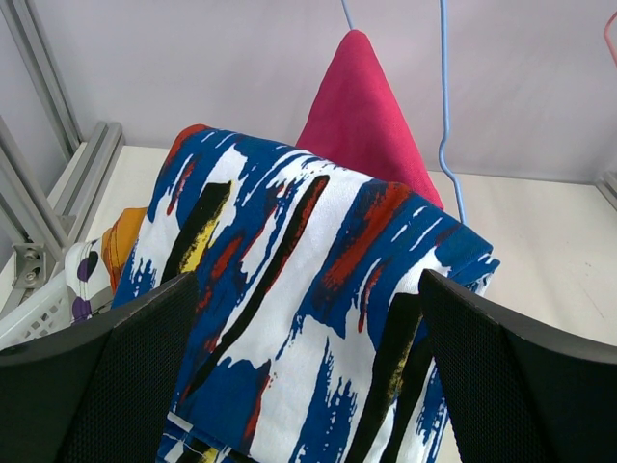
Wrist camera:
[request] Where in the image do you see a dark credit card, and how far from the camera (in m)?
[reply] No dark credit card in this image
